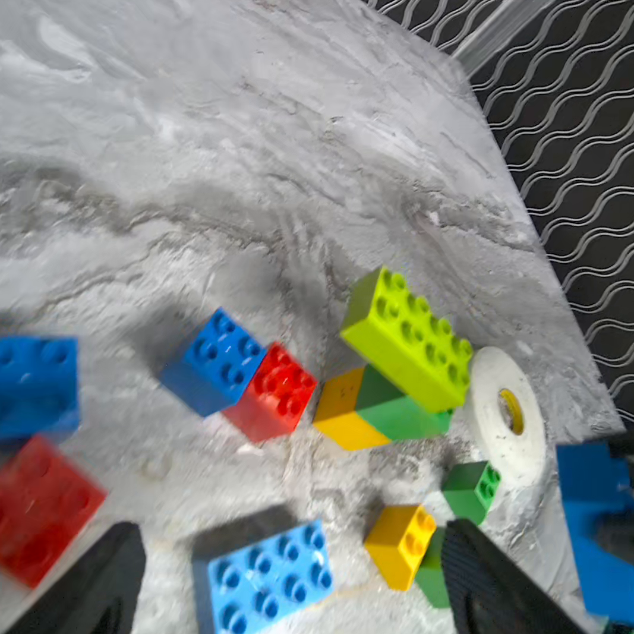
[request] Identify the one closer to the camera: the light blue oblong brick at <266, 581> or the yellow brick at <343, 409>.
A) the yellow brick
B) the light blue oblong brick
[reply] B
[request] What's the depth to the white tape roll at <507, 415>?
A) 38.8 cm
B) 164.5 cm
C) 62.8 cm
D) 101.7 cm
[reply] A
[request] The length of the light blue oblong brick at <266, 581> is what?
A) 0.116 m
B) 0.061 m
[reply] B
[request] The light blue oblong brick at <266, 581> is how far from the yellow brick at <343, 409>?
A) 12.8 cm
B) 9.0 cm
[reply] B
